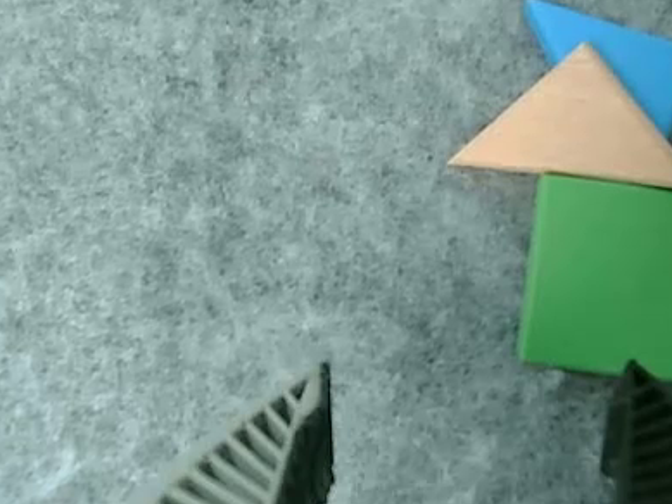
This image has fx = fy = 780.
Judge whether the green wooden square located at (627, 277) lies more than 6.8 in away from the camera. Reply YES or NO.
NO
How much distance separates the camera from the tan wooden triangle located at (579, 121)? Answer in a sentence.
From the lens, the tan wooden triangle located at (579, 121) is about 5 in away.
what depth is the blue wooden triangle located at (627, 50) at
Answer in a sentence.
The photo places the blue wooden triangle located at (627, 50) at a depth of 5 in.
How far from the camera would you say the point at (149, 403) is? Answer in a sentence.
The camera sees the point at (149, 403) at a depth of 6 in.
How far does the point at (123, 456) sit from the green wooden square located at (627, 277)? Answer in a sentence.
Going straight from the green wooden square located at (627, 277) to the point at (123, 456) covers 4 in.
Say how far the tan wooden triangle located at (579, 121) is from the point at (211, 100). Reply in plain English.
Straight-line distance, the tan wooden triangle located at (579, 121) to the point at (211, 100): 3 in.
what depth is the point at (211, 100) at
Answer in a sentence.
The point at (211, 100) sits 6 in from the camera.
For this image, is the camera closer to the point at (268, 449) or not, when compared with the point at (308, 42)? Reply YES or NO.
YES
